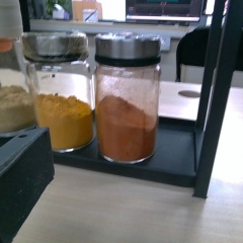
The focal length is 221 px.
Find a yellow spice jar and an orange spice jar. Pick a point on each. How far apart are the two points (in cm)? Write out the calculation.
Yellow spice jar: at (59, 91), depth: about 24.1 cm
Orange spice jar: at (128, 96), depth: about 22.1 cm
Gap in the image plane: about 7.6 cm
Depth gap = 24.1 - 22.1 = 2.0 cm
Total distance = sqrt(gap in the image plane^2 + depth gap^2) = sqrt(7.6^2 + 2.0^2) = 7.9 cm
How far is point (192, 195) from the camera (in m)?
0.232
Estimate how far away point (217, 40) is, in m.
0.280
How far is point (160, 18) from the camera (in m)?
1.838
